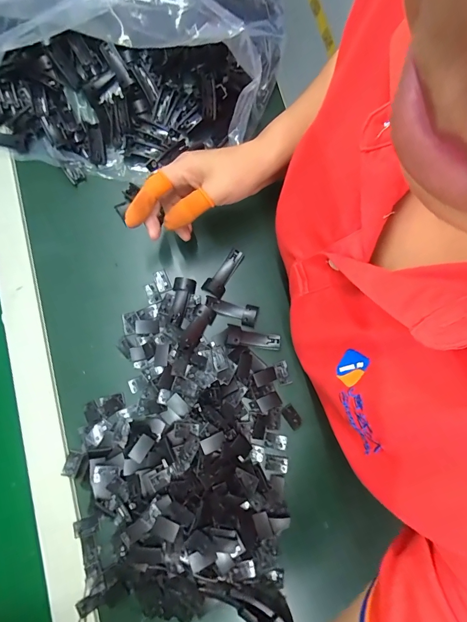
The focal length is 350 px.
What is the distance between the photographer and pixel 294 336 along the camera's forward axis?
0.306 meters

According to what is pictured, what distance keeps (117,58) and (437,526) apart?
0.543 m

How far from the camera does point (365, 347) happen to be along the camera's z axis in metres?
0.232

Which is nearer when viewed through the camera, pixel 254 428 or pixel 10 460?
pixel 254 428

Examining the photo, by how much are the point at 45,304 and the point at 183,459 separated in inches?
9.29

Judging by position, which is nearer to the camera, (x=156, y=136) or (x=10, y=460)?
(x=156, y=136)

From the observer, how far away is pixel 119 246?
0.434 meters

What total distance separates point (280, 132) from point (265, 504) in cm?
38.4

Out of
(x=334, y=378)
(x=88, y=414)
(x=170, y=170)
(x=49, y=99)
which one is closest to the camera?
(x=334, y=378)

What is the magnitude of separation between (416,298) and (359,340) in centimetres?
6.0

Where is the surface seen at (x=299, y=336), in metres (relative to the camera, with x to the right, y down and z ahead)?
(0.057, 0.022, 0.297)

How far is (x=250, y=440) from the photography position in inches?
14.83

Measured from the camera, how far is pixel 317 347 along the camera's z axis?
0.276 metres

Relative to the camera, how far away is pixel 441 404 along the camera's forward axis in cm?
17.5

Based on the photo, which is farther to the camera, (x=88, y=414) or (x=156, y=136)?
(x=156, y=136)

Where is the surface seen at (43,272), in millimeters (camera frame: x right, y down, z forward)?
(-222, -45, 405)

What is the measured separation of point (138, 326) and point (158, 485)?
0.540 ft

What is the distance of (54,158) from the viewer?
40.6cm

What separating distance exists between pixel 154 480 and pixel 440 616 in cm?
25.4

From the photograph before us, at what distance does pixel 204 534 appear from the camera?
33.5 cm

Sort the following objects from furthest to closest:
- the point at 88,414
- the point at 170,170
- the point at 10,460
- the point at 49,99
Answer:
the point at 10,460, the point at 49,99, the point at 88,414, the point at 170,170

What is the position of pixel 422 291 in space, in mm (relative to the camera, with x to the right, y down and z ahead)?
(102, -11, 187)

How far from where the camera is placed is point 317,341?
276 millimetres
